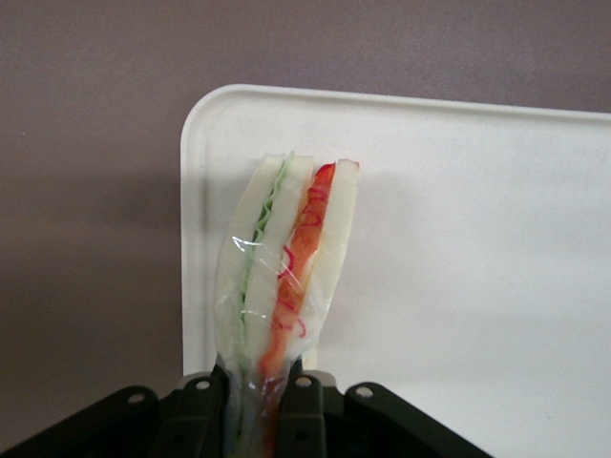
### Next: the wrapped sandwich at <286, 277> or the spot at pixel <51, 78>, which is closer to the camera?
wrapped sandwich at <286, 277>

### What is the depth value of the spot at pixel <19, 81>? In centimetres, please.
21.2

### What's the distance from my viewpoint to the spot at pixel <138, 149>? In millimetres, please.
218

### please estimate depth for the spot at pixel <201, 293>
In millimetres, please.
235

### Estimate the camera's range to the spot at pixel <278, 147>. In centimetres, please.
21.1

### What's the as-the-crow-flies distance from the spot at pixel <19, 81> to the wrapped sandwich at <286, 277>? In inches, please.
8.0

